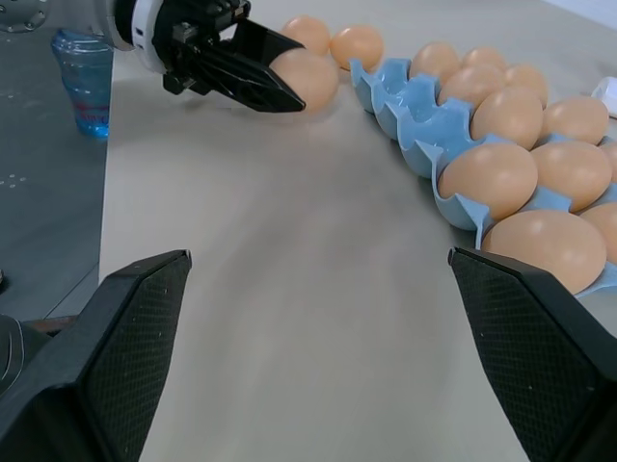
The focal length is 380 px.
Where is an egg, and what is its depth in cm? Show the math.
Pixel: (496, 173)
Endpoints: (454, 160), (532, 193)
Apparent size = sqrt((532 - 454)^2 + (193 - 160)^2) = 85 px
Physical size: about 4.2 cm
Depth = focal length * physical size / apparent size = 380 * 4.2 / 85 = 18.8 cm
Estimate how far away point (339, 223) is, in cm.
21.3
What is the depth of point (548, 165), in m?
0.206
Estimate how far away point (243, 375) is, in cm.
14.5
